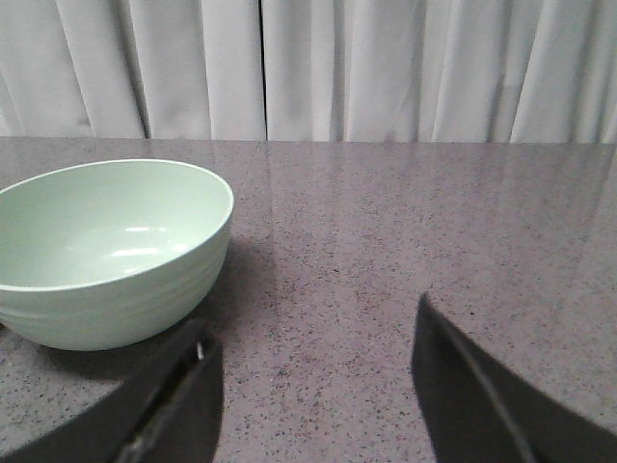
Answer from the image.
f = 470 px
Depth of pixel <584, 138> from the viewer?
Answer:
Looks like 756 millimeters.
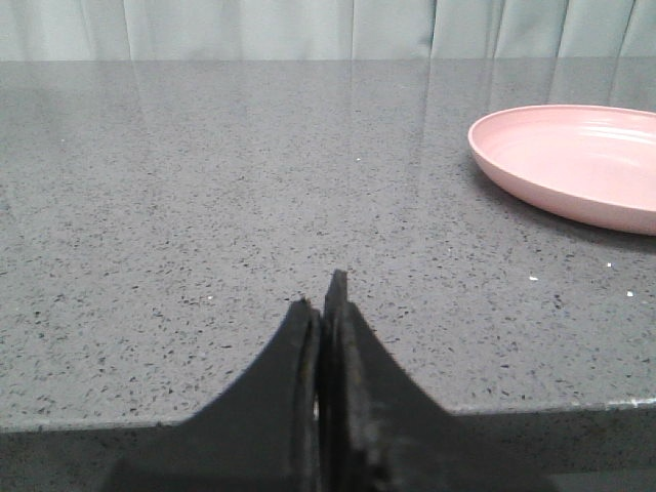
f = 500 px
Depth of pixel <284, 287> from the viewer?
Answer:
Looks like 245 millimeters.
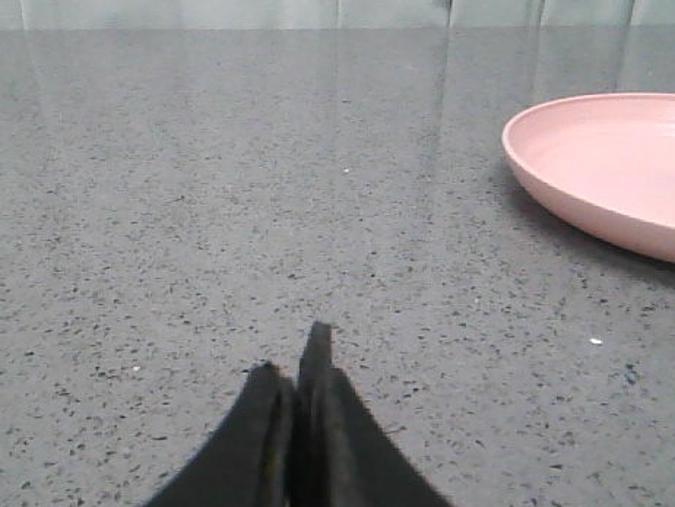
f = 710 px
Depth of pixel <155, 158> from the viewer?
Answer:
Looks like 410 millimeters.
